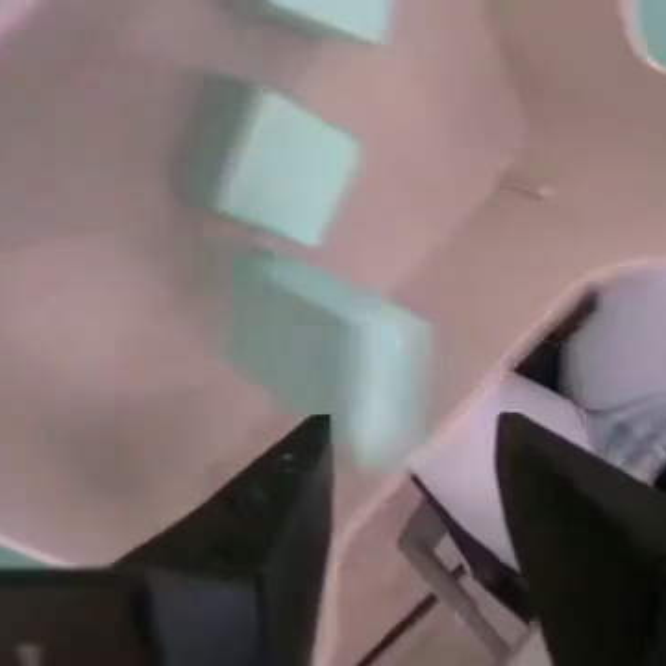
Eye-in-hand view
### How far does the mint green cube at (x=274, y=160) sit from the gripper fingertips?
~0.083 meters

